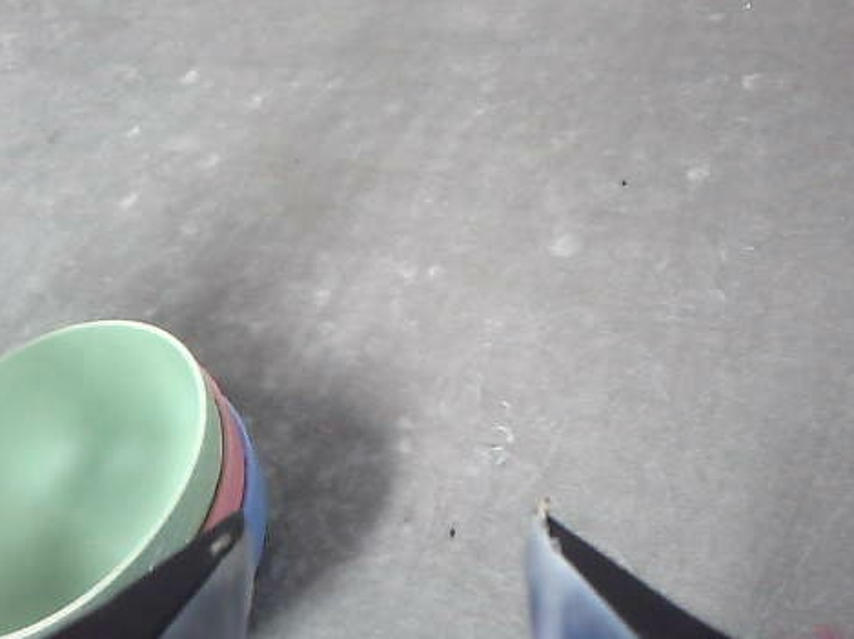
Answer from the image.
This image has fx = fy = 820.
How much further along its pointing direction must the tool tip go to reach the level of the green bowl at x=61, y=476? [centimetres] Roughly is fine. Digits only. 24
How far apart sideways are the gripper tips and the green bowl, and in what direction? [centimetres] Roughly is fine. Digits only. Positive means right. -16
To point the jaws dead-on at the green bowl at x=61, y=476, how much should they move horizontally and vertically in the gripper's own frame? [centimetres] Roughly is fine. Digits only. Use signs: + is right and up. (-16, -12)
